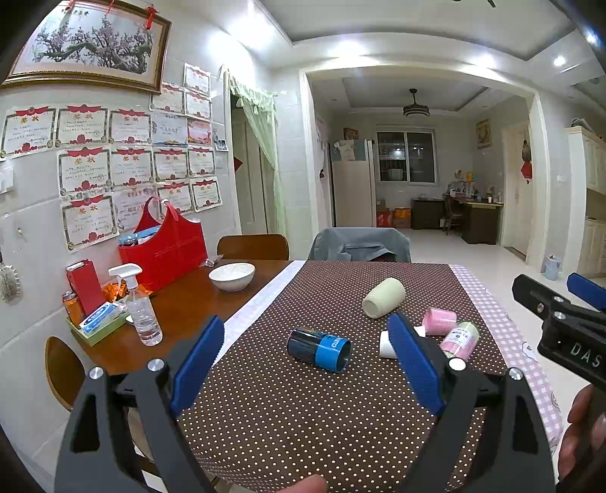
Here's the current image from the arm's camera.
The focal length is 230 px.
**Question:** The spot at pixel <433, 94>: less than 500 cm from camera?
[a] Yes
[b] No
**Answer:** a

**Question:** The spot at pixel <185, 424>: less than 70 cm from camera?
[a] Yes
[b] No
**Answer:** a

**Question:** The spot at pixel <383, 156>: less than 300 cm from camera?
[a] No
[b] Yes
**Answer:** a

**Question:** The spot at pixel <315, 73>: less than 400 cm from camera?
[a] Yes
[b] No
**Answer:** a

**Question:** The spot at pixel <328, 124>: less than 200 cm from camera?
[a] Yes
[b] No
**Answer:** b

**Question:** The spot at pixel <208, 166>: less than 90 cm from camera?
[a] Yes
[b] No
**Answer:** b

